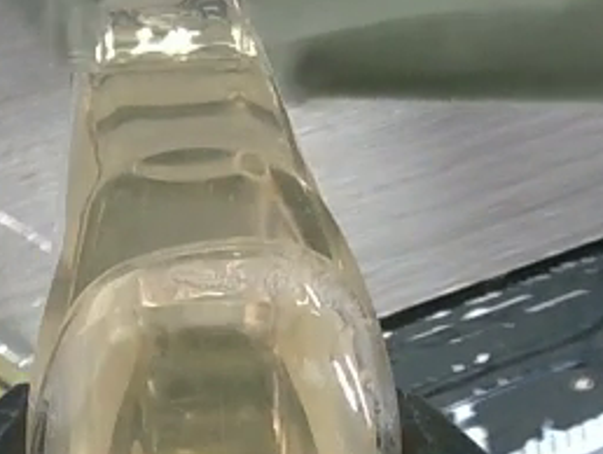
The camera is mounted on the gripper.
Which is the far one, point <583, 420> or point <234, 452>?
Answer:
Point <583, 420>
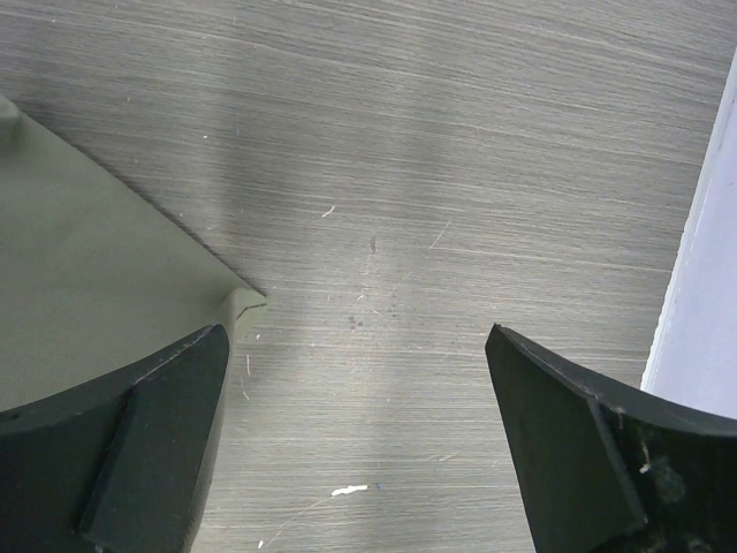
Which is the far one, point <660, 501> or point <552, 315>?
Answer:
Point <552, 315>
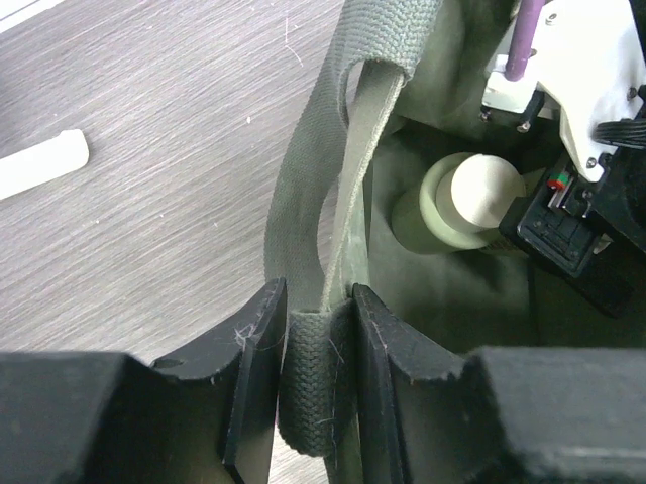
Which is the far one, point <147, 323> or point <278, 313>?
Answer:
Point <147, 323>
